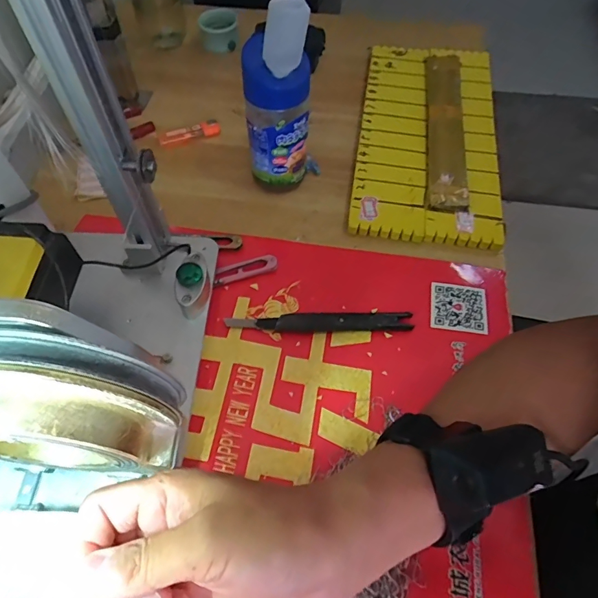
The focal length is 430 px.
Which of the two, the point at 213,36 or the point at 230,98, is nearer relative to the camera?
the point at 230,98

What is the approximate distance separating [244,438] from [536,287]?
4.717ft

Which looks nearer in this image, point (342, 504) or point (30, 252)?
point (342, 504)

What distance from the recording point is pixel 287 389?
38.0cm

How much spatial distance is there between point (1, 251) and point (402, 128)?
0.47 metres

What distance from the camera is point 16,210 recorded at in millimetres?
369

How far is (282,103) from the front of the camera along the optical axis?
1.334ft

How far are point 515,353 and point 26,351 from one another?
0.30 meters

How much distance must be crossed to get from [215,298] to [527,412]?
0.28 metres

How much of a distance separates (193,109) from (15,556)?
0.55 metres

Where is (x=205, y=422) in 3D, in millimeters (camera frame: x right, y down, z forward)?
(-81, 107, 362)

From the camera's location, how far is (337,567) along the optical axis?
0.20m

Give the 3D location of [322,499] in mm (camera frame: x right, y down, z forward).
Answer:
(12, 101, 214)

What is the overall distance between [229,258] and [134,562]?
12.32 inches

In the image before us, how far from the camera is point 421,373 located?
393 millimetres

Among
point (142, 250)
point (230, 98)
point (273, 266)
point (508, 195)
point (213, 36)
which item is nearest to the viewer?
point (142, 250)

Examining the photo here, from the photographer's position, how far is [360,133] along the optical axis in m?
0.55

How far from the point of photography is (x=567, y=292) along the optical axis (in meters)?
1.51

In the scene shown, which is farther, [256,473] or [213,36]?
[213,36]

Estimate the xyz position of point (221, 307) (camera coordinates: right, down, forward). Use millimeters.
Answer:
(-79, 8, 422)

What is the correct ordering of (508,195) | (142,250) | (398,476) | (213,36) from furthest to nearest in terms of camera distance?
(508,195), (213,36), (142,250), (398,476)

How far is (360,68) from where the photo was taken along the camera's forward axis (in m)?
0.64

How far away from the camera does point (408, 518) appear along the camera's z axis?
234 mm
